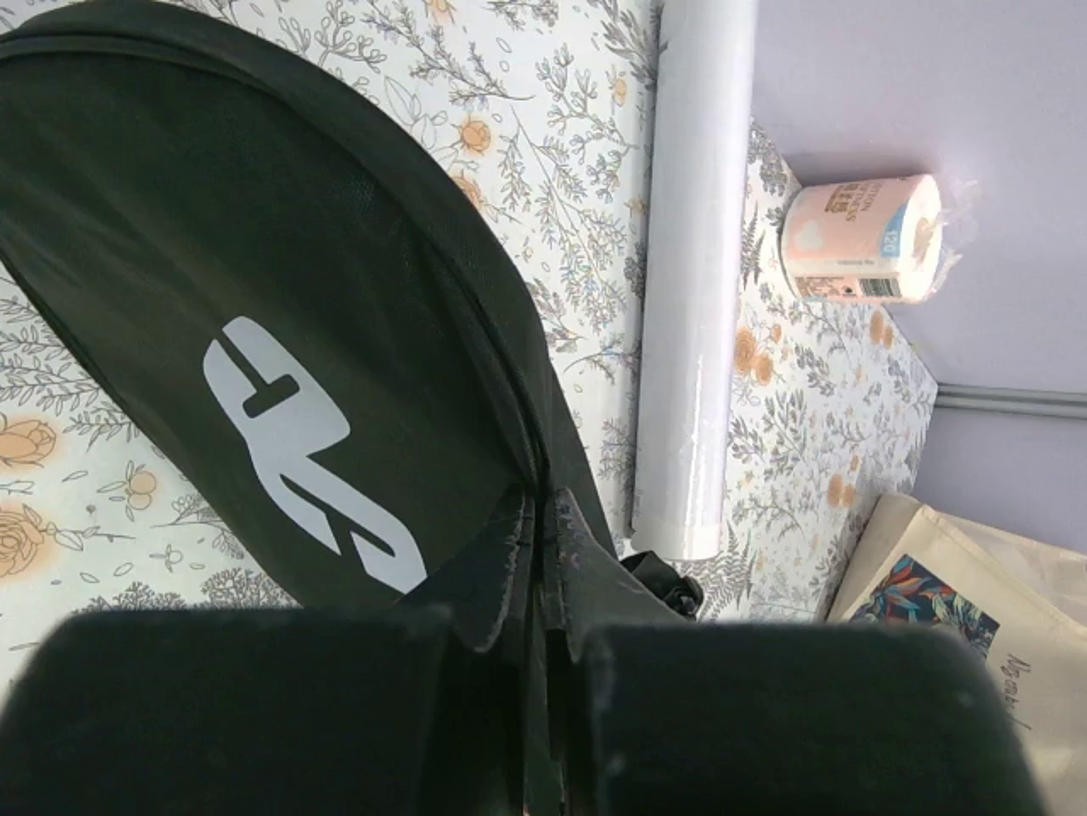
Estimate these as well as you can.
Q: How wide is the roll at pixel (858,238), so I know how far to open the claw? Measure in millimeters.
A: 136 millimeters
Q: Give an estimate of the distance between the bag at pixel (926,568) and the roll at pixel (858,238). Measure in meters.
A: 0.404 meters
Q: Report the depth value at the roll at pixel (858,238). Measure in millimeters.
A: 561 millimeters
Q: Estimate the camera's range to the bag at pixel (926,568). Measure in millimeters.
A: 740 millimeters
